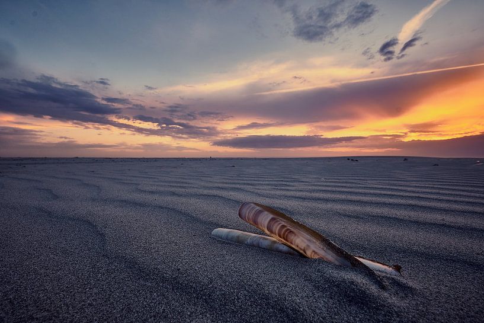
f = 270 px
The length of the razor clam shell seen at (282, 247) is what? approx. 15 centimeters
